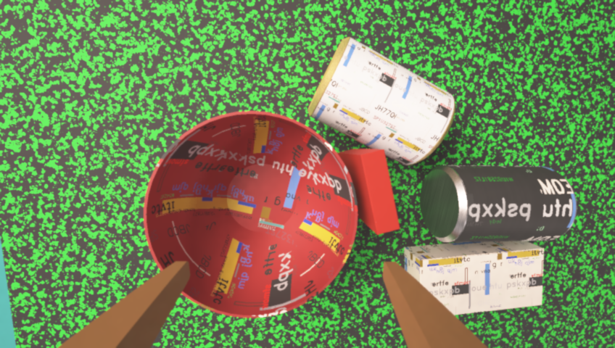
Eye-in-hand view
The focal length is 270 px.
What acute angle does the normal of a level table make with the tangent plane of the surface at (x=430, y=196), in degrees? 0 deg
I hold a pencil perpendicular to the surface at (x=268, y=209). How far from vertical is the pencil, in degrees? 0 deg
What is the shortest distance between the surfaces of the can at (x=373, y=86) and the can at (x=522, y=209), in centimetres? 2.8 centimeters
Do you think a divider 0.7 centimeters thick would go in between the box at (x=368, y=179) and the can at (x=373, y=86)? no
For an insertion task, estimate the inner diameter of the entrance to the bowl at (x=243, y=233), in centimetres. 15.3 centimeters
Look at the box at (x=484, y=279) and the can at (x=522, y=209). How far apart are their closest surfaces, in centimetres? 1.2 centimeters
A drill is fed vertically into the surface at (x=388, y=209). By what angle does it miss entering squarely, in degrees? 0 deg
